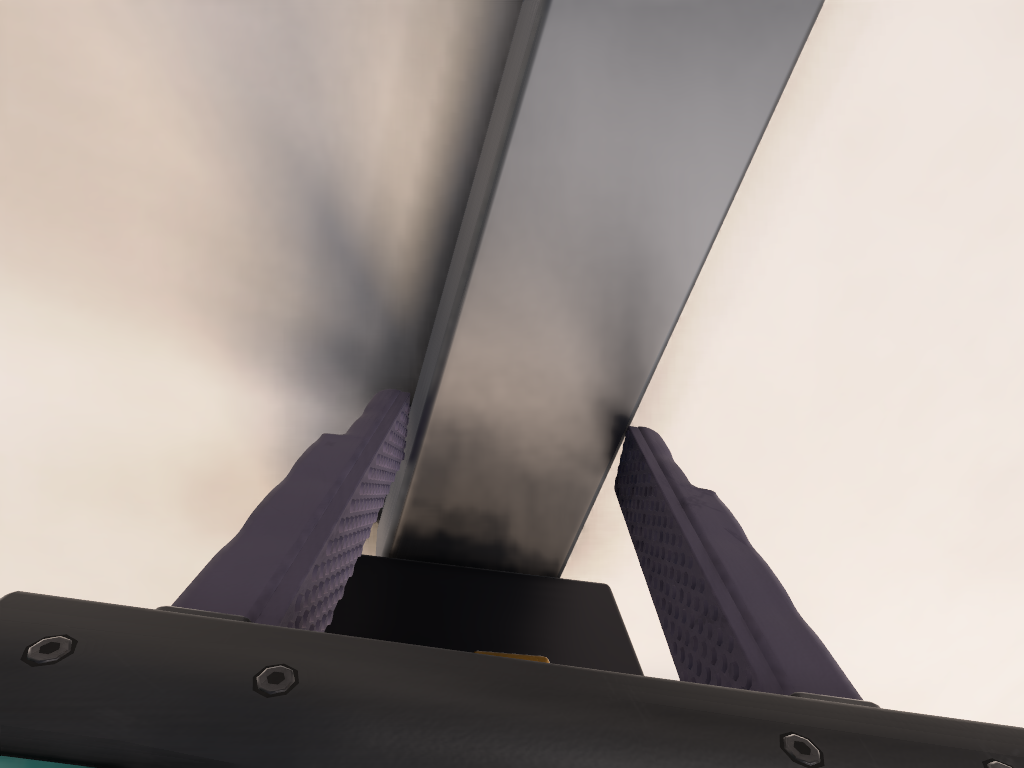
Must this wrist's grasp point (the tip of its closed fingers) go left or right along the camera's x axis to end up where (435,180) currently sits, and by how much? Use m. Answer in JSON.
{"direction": "left", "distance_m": 0.025}

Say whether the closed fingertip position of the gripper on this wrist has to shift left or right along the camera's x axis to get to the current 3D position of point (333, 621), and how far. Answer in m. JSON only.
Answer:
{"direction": "left", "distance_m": 0.055}

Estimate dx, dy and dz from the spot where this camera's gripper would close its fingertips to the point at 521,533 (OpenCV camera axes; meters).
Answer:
(0.003, 0.035, 0.014)

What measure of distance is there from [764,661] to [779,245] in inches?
6.36

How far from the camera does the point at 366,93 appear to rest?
0.575 feet

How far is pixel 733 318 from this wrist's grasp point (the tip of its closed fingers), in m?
0.096

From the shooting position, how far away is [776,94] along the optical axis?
0.531ft

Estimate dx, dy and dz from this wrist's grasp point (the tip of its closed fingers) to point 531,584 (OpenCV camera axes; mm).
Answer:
(6, 54, 17)

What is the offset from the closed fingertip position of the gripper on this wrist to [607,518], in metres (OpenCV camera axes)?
(0.041, 0.039, 0.060)

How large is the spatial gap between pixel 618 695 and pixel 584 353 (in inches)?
5.02

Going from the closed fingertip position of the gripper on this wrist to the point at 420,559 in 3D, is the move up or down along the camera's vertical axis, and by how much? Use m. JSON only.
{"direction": "down", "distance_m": 0.044}

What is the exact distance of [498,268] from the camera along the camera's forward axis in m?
0.173

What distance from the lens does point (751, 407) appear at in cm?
25.1

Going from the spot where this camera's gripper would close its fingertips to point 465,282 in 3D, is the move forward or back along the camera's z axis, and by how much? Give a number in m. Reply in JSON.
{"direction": "back", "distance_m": 0.034}

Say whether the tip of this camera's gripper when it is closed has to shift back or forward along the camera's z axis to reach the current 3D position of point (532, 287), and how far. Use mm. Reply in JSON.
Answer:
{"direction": "back", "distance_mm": 30}

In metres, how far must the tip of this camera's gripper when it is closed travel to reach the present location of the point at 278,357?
0.086

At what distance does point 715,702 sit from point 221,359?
18.7 centimetres

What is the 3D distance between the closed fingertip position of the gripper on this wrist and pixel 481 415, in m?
0.019

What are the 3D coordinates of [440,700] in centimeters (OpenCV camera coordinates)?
(-0.8, 3.5, 6.7)

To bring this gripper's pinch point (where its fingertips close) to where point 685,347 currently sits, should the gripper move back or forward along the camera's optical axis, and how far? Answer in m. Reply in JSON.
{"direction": "forward", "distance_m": 0.025}
